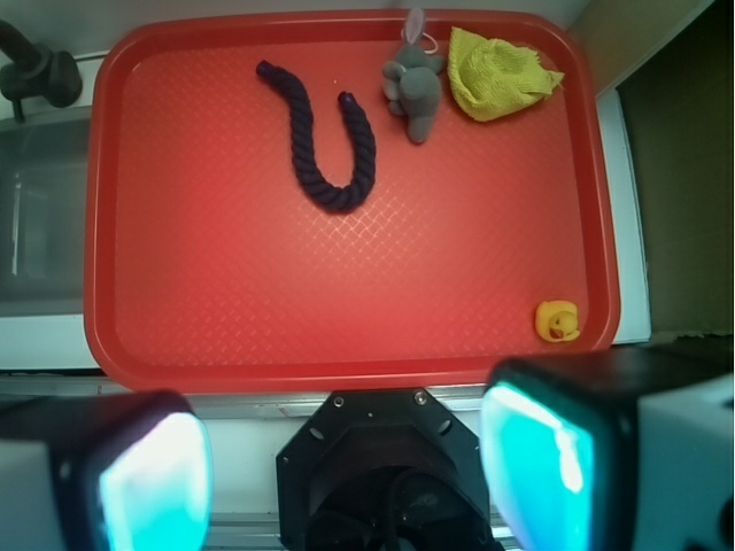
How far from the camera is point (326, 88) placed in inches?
12.89

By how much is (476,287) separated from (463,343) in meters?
0.048

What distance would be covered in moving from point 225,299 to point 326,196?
0.390ft

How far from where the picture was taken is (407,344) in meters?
0.310

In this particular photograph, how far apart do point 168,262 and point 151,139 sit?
11.1 cm

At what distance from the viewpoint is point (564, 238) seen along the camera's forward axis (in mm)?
321

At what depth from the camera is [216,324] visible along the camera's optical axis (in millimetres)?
310

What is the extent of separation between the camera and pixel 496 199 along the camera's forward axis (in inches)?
12.70

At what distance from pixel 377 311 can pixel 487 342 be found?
0.095 meters

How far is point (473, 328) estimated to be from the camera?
31.2 cm

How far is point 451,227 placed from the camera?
12.59 inches

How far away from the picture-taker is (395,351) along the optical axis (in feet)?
1.014

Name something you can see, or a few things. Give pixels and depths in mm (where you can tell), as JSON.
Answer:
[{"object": "red tray", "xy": [345, 286], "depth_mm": 314}, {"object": "yellow cloth", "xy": [495, 74]}, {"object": "grey plush toy", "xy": [412, 84]}, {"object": "dark blue rope", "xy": [302, 137]}, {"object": "rubber duck", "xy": [558, 320]}]

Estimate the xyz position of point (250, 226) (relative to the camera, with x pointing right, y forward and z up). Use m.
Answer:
(-0.082, 0.318, 0.046)

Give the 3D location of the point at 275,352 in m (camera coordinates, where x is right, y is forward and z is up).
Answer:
(-0.060, 0.308, -0.059)
